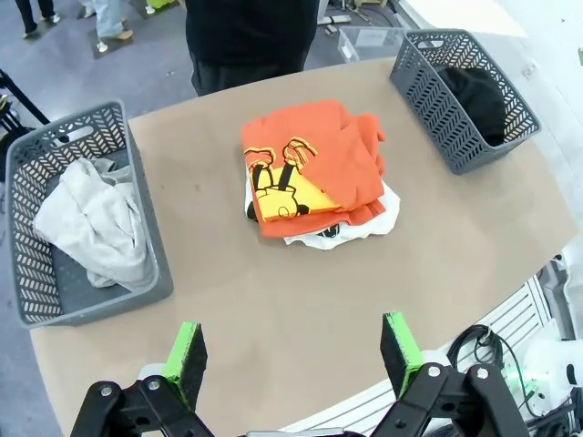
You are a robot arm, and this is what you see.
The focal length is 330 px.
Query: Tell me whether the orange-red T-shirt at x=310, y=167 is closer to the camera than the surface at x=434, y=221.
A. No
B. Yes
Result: B.
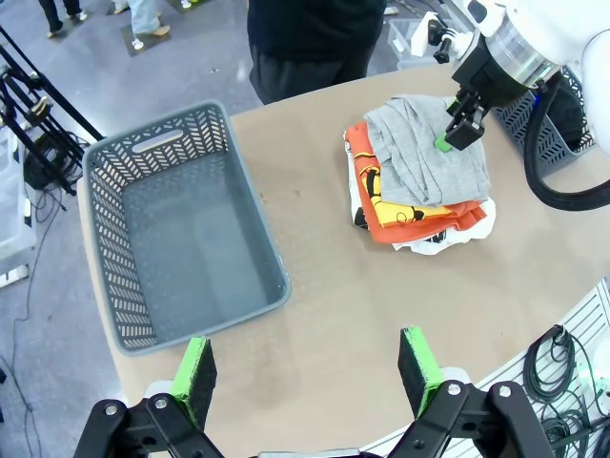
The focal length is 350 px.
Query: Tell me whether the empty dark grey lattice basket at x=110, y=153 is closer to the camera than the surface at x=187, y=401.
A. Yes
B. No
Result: B.
